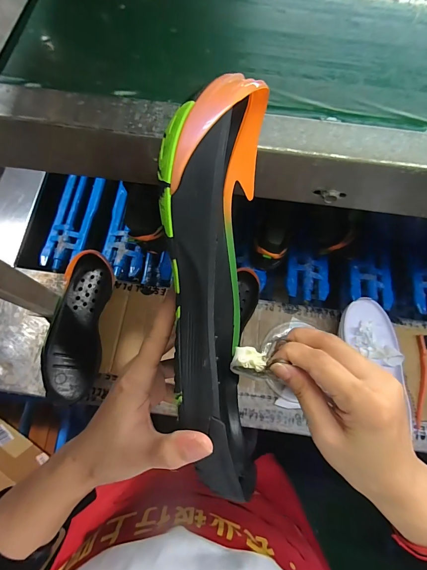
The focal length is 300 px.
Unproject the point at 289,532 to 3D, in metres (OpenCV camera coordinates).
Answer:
(0.104, 0.338, 0.415)

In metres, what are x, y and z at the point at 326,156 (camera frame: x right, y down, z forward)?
(0.101, -0.115, 0.272)

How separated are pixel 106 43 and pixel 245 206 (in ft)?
1.223

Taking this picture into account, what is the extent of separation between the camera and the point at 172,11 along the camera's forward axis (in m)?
0.324

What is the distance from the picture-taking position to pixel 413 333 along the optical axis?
0.581m

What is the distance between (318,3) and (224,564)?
54.4 centimetres

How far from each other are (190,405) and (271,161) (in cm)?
22.5

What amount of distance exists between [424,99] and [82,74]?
1.083 ft

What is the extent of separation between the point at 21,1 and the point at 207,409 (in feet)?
1.429

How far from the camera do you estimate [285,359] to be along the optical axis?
9.03 inches

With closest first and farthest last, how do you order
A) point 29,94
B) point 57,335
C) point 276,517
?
1. point 29,94
2. point 276,517
3. point 57,335

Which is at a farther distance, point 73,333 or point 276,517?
point 73,333

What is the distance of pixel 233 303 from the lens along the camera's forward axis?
0.873 feet

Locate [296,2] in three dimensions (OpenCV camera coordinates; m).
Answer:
(0.092, -0.312, 0.336)

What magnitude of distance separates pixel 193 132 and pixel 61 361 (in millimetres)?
528

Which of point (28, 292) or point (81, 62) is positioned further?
point (28, 292)

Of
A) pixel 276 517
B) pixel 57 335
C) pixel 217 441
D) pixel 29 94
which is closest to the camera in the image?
pixel 217 441

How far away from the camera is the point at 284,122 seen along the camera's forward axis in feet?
0.911

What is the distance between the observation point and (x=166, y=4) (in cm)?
32.6

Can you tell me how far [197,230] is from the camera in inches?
6.77

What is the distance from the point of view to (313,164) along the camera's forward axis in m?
0.284

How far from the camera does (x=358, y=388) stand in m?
0.196

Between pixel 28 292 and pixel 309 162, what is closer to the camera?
pixel 309 162
